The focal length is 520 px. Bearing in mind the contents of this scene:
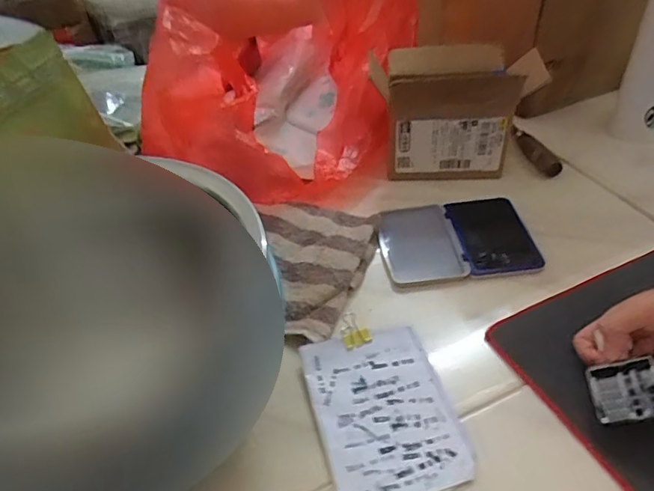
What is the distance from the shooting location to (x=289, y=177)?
0.629 meters

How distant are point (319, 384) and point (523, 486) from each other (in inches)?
6.93

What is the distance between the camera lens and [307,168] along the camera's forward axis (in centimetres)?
67.4

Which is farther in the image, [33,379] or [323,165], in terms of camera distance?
[323,165]

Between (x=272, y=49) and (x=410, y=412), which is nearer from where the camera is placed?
(x=410, y=412)

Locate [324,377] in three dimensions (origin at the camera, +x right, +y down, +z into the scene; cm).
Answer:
(-0.2, 11.6, 45.8)

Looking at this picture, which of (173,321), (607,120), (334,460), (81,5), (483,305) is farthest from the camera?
(81,5)

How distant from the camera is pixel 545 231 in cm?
58.4

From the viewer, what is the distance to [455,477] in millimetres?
389

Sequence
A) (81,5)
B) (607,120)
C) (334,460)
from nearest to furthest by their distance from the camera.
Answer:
(334,460), (607,120), (81,5)

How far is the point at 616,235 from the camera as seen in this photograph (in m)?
0.571

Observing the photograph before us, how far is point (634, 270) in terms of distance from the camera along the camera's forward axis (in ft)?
1.761

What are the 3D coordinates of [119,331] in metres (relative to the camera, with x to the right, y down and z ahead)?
(-0.176, 0.073, 0.441)

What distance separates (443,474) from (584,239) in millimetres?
318

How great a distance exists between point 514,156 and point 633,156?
0.514 feet

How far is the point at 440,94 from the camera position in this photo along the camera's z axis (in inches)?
22.66

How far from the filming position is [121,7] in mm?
2195

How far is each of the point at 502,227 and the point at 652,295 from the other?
19.2 centimetres

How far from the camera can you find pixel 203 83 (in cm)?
70.1

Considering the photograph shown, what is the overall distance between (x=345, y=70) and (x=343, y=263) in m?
0.366

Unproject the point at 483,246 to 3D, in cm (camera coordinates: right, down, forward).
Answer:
(17.0, 0.1, 56.3)

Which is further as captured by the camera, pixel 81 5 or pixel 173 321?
pixel 81 5

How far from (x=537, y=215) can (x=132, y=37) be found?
1.928m
